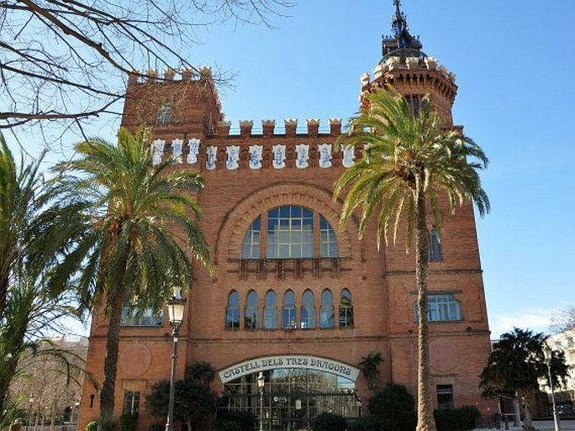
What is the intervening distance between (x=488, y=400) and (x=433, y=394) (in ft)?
8.11

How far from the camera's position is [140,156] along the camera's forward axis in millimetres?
18098

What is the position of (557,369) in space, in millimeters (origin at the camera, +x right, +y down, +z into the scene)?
(10777, 6134, 21866)

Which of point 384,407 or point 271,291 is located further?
point 271,291

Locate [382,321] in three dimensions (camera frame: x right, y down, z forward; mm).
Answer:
(4718, 5237, 27121)

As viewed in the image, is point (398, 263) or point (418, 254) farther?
point (398, 263)

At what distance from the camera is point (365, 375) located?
25700 millimetres

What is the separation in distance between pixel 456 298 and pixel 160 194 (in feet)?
52.5

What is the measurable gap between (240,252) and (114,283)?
1297 cm

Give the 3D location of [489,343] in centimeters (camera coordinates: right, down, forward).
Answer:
(965, 610, 2618)

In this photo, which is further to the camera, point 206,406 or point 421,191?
point 206,406

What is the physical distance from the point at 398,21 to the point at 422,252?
27.5 metres

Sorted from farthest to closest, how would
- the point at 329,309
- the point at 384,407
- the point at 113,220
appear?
the point at 329,309 → the point at 384,407 → the point at 113,220

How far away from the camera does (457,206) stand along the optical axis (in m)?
28.6

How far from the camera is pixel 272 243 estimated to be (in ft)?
96.2

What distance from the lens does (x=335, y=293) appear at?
27889 millimetres

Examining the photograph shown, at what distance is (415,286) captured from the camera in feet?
87.7

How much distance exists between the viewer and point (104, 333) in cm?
2721

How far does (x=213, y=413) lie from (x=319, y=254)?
9390 millimetres

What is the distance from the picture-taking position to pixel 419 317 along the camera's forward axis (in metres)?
17.4

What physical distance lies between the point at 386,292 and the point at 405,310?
1328mm

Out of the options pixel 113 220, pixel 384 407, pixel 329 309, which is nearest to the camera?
pixel 113 220

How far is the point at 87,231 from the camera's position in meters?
17.9
